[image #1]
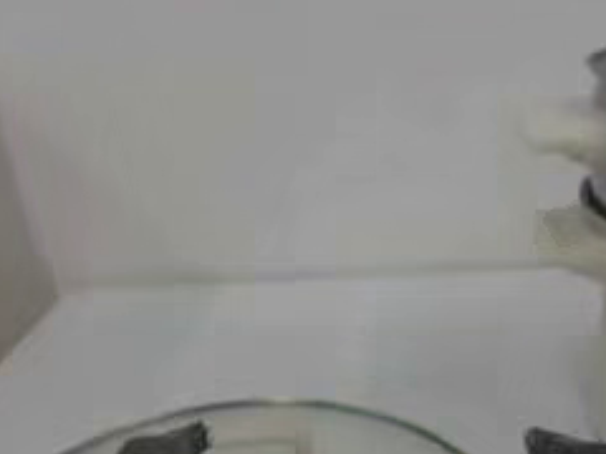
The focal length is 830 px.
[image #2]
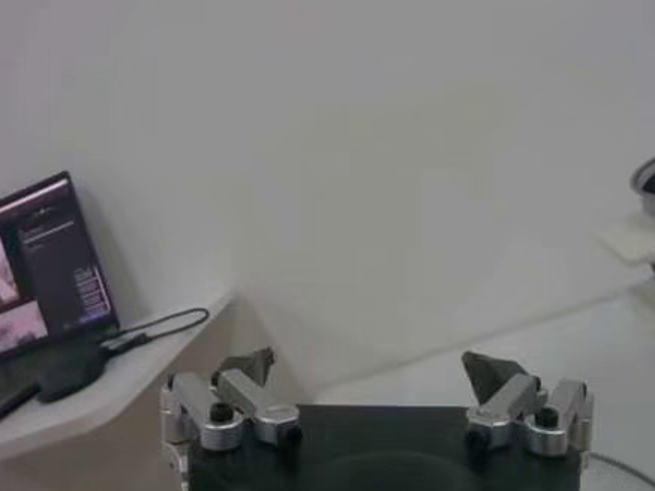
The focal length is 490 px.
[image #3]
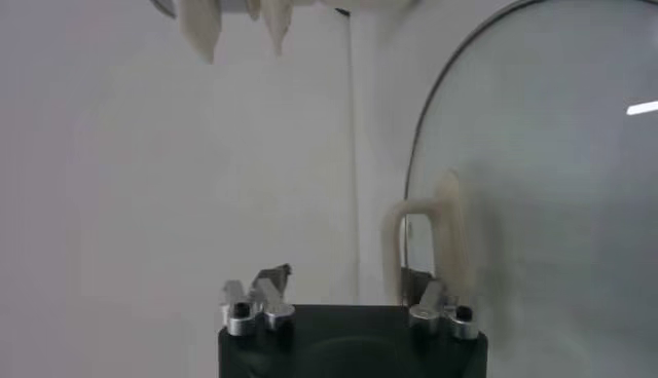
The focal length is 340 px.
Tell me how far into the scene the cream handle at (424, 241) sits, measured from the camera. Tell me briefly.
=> That's 306 millimeters.
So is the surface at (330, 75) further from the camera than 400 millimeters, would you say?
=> Yes.
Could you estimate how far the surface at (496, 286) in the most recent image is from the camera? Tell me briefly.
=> It's 210 millimeters away.
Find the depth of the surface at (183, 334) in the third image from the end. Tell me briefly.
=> Its depth is about 696 millimeters.
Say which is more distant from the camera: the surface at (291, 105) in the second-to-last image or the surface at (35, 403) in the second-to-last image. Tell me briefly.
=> My answer is the surface at (291, 105) in the second-to-last image.
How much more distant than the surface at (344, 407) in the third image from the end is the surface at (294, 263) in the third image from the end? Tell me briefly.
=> Approximately 246 millimeters.
